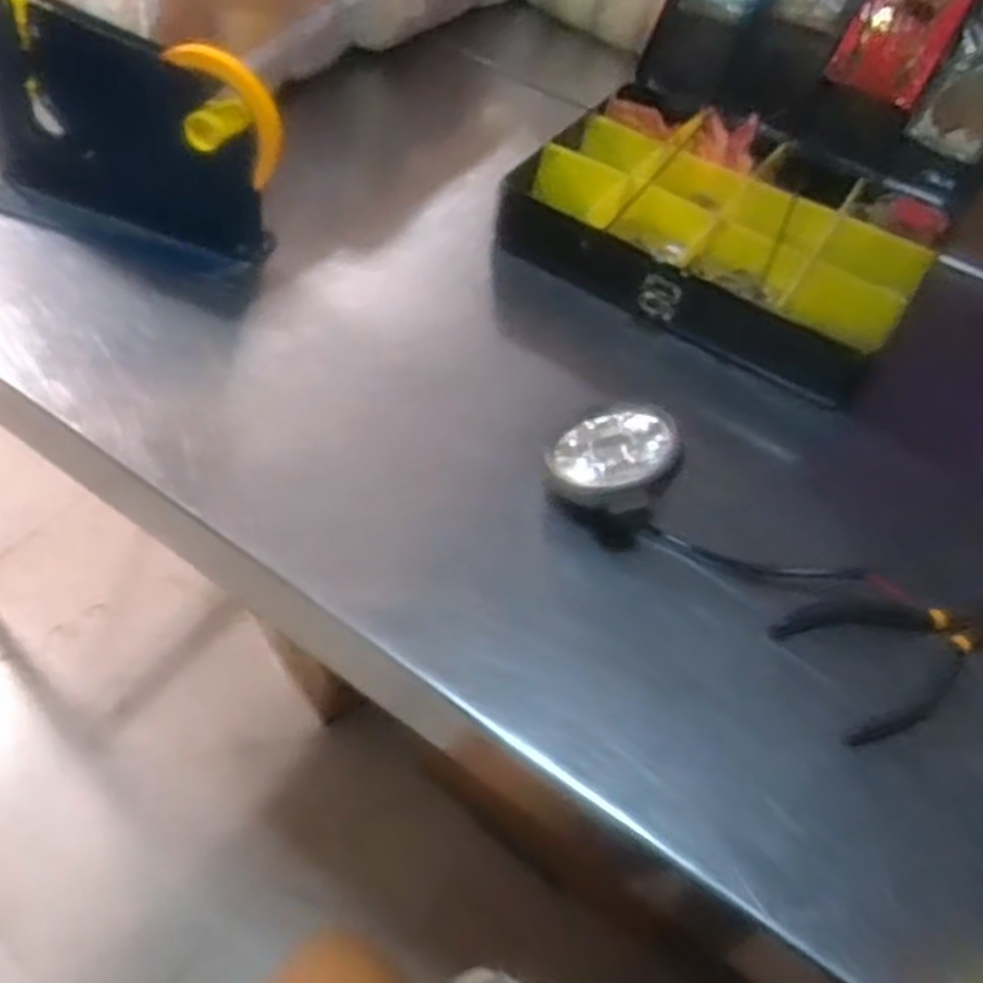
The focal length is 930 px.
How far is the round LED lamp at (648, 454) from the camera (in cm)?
56.0
